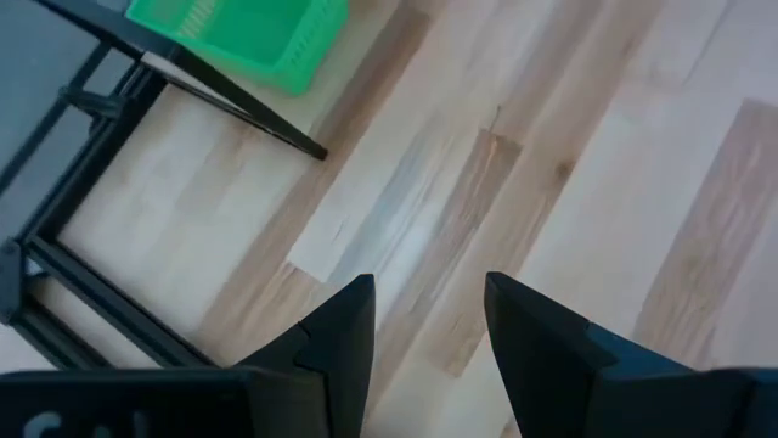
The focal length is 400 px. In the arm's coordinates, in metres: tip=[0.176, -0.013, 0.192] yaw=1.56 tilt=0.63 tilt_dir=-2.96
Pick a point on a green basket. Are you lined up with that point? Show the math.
Green basket: pixel (265, 38)
Where the gripper would land if lowered straight down: (444, 317)
Error right in the picture ≈ -0.153 m
Error up in the picture ≈ 0.250 m
Picture right, in the arm's axes = (cos(yaw), sin(yaw)) = (cos(1.56), sin(1.56)) = (0.011, 1.000)
Picture up, in the arm's axes = (-sin(yaw), cos(yaw)) = (-1.000, 0.011)
Move = error right × picture right + error up × picture up = -0.153 × (0.011, 1.000) + 0.250 × (-1.000, 0.011) = (-0.252, -0.150) m
Target = tip + move = (0.176, -0.013) + (-0.252, -0.150) = (-0.076, -0.163) m
Distance to move = √((-0.252)² + (-0.150)²) = 0.293 m
Lined up (within 0.02 m)? 0.293 ≥ 0.02, so no
